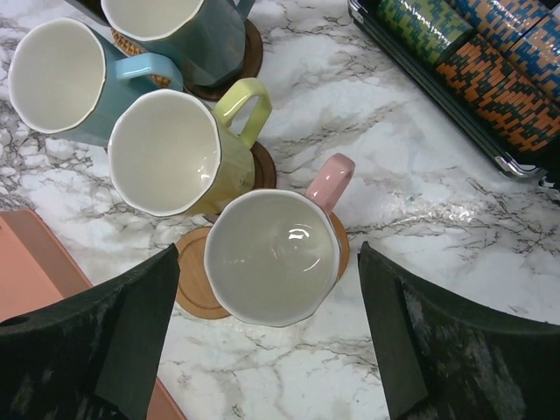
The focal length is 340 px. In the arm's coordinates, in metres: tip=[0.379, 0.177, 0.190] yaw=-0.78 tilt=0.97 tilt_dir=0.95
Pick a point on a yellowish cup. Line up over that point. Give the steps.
Yellowish cup: pixel (178, 159)
Spot straight below the gripper: (318, 247)
Gap right in the image ~ -0.094 m
Gap up in the image ~ 0.069 m
Image right, in the arm's axes = (cos(yaw), sin(yaw)) = (cos(-0.78), sin(-0.78)) = (0.711, -0.703)
Image up, in the arm's axes = (-sin(yaw), cos(yaw)) = (0.703, 0.711)
Move = gap right * image right + gap up * image up = -0.094 * (0.711, -0.703) + 0.069 * (0.703, 0.711) = (-0.018, 0.115) m
Goal = tip + move = (0.379, 0.177) + (-0.018, 0.115) = (0.361, 0.292) m
Distance to move = sqrt((-0.018)**2 + 0.115**2) = 0.116 m
Already lined up (within 0.02 m)? 0.116 >= 0.02, so no
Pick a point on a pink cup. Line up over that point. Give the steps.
Pink cup: pixel (273, 249)
Spot straight below the gripper: (318, 247)
Gap right in the image ~ -0.041 m
Gap up in the image ~ -0.001 m
Image right, in the arm's axes = (cos(yaw), sin(yaw)) = (cos(-0.78), sin(-0.78)) = (0.711, -0.703)
Image up, in the arm's axes = (-sin(yaw), cos(yaw)) = (0.703, 0.711)
Move = gap right * image right + gap up * image up = -0.041 * (0.711, -0.703) + (-0.001) * (0.703, 0.711) = (-0.030, 0.028) m
Goal = tip + move = (0.379, 0.177) + (-0.030, 0.028) = (0.349, 0.205) m
Distance to move = sqrt((-0.030)**2 + 0.028**2) = 0.041 m
Already lined up (within 0.02 m)? 0.041 >= 0.02, so no
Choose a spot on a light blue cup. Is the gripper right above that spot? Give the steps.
Light blue cup: pixel (73, 83)
Spot straight below the gripper: (318, 247)
Gap right in the image ~ -0.182 m
Gap up in the image ~ 0.134 m
Image right, in the arm's axes = (cos(yaw), sin(yaw)) = (cos(-0.78), sin(-0.78)) = (0.711, -0.703)
Image up, in the arm's axes = (-sin(yaw), cos(yaw)) = (0.703, 0.711)
Move = gap right * image right + gap up * image up = -0.182 * (0.711, -0.703) + 0.134 * (0.703, 0.711) = (-0.035, 0.223) m
Goal = tip + move = (0.379, 0.177) + (-0.035, 0.223) = (0.344, 0.400) m
Distance to move = sqrt((-0.035)**2 + 0.223**2) = 0.226 m
Lined up (within 0.02 m)? 0.226 >= 0.02, so no
